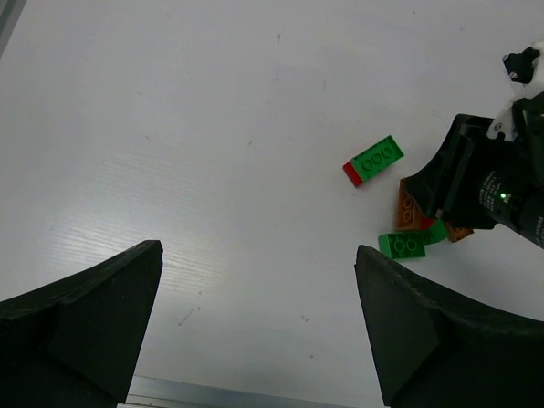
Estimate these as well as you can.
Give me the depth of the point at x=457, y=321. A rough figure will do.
7 cm
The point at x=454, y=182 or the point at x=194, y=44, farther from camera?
the point at x=194, y=44
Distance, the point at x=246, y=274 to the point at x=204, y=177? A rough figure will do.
12 cm
